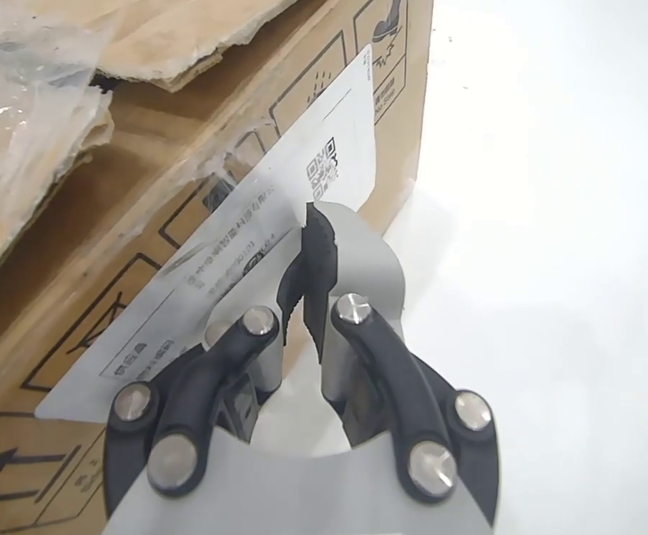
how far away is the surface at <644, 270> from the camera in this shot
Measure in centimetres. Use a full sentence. The surface at <644, 270> has a depth from the camera of 19.6 cm.
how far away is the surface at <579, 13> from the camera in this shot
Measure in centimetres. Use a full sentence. The surface at <579, 13> has a depth from the camera of 27.7 cm.
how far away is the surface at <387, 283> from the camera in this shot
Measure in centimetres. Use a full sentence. The surface at <387, 283> has a depth from the camera of 9.8 cm.
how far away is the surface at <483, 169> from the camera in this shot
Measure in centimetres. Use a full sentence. The surface at <483, 169> has a depth from the camera of 23.7 cm.
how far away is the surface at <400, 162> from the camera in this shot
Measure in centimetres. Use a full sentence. The surface at <400, 162> has a depth from the camera of 19.4 cm.
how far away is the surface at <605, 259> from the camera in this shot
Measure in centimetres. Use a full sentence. The surface at <605, 259> has a depth from the camera of 20.2 cm.
